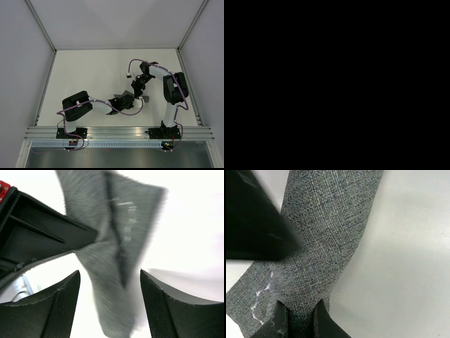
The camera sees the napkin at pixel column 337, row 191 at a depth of 13.5 centimeters.
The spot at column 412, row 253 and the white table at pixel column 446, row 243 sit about 1.7 centimeters from each other.
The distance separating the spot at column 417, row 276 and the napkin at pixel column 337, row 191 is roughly 6.1 centimeters.
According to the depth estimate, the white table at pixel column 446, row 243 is 13.7 centimeters from the camera.
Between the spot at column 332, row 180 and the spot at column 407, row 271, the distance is 6.2 centimeters.
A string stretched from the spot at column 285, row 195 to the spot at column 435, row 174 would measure 7.9 centimeters.
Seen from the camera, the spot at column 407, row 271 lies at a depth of 14.4 centimeters.
